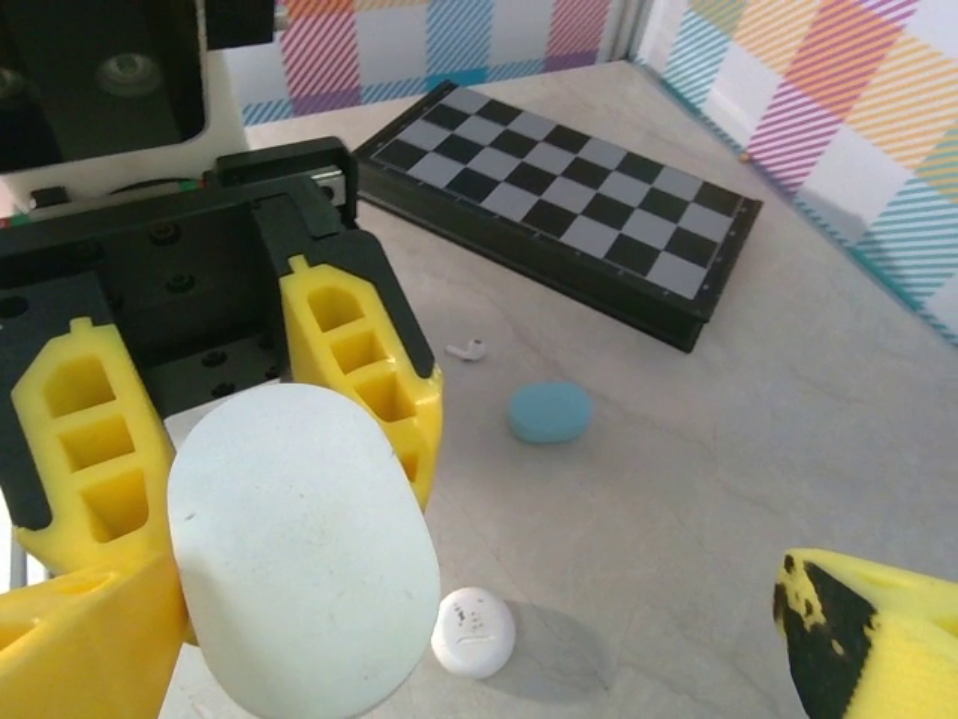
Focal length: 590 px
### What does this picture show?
Yellow-fingered robot grippers are over a light tabletop, one with a pale oval object, near a checkered board, a white earbud, a light blue oval item and a round white item, with colourful plaid-patterned walls behind.

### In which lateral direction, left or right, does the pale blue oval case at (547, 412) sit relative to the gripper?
right

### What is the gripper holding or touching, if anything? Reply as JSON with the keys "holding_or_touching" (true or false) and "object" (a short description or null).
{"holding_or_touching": true, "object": "pale, whitish oval object"}

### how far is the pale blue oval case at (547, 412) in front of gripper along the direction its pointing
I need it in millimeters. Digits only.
294

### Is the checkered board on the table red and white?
No, it's black and grey.

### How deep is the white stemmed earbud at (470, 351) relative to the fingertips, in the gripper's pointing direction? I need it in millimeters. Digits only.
355

